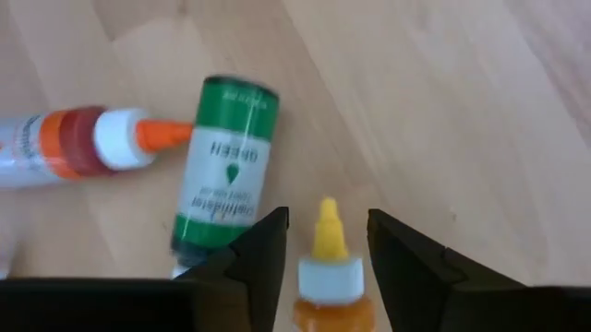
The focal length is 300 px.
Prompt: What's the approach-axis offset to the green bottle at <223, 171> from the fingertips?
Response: 1.6 cm

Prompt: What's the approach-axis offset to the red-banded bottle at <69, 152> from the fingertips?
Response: 2.5 cm

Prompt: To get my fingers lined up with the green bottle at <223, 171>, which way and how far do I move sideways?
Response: 4.0 cm left

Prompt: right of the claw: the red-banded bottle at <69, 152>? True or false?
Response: false

